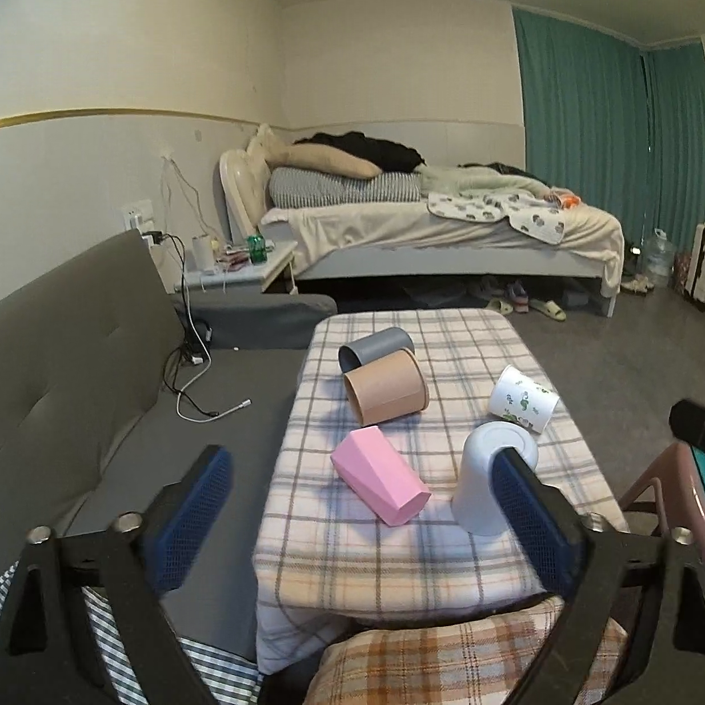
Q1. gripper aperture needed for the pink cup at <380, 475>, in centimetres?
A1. 6.0 cm

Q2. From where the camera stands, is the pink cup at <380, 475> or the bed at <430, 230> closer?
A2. The pink cup

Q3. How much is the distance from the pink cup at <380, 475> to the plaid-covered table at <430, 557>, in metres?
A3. 0.097 m

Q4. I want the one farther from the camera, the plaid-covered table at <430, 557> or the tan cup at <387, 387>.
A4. The tan cup

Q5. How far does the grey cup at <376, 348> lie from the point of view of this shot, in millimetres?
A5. 506 mm

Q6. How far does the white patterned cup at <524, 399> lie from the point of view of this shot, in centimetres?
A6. 40.0 cm

